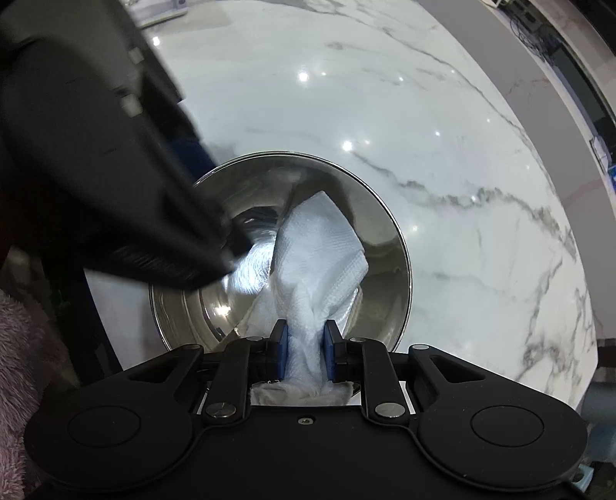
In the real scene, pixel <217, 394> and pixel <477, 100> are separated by 47.7 centimeters, point to point.
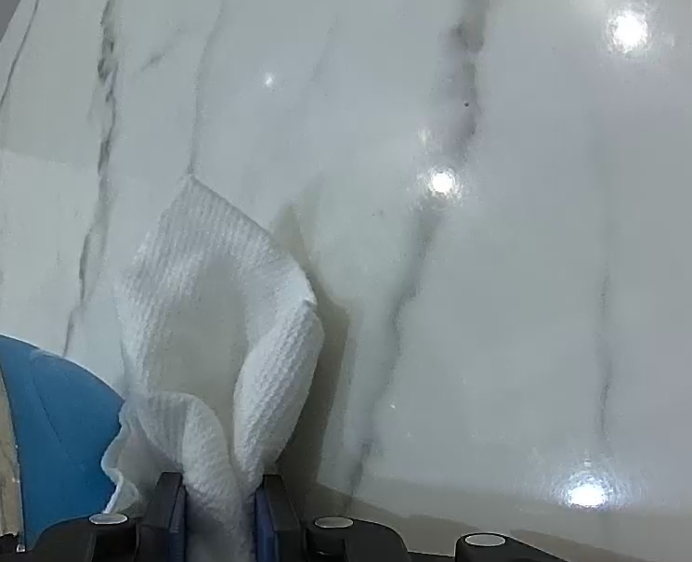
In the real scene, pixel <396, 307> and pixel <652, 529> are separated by 7.1 centimeters, point to point.
